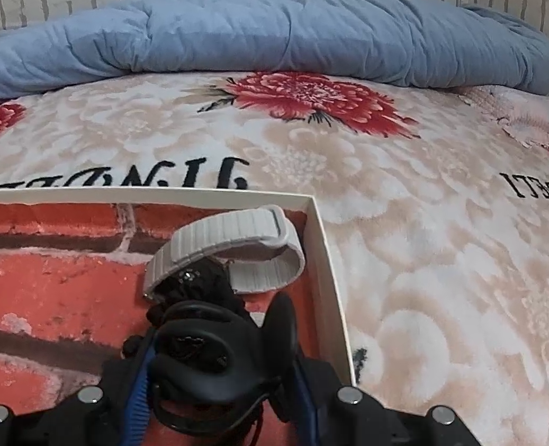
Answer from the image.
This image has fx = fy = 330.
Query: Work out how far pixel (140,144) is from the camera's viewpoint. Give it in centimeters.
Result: 29.1 centimeters
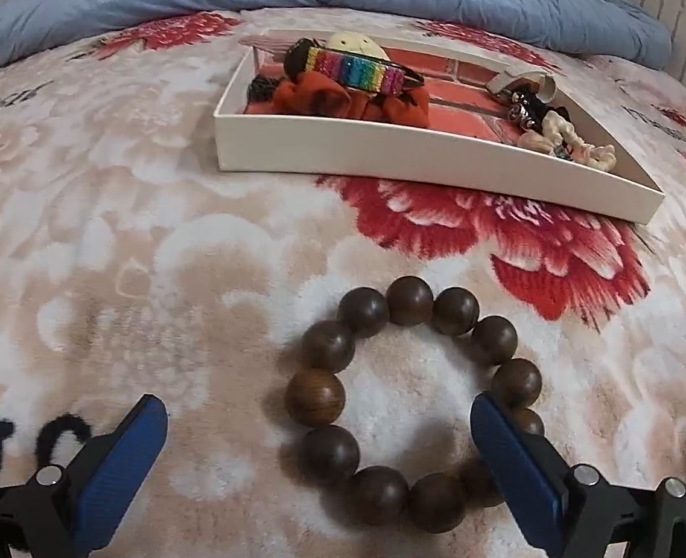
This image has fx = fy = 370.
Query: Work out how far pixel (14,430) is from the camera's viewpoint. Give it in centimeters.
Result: 8.9 centimeters
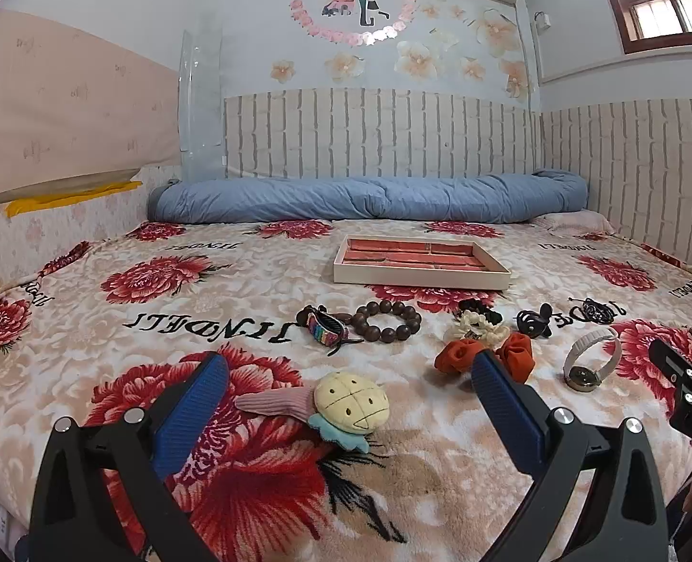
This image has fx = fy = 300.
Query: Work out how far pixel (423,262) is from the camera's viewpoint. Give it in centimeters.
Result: 64.2 centimeters
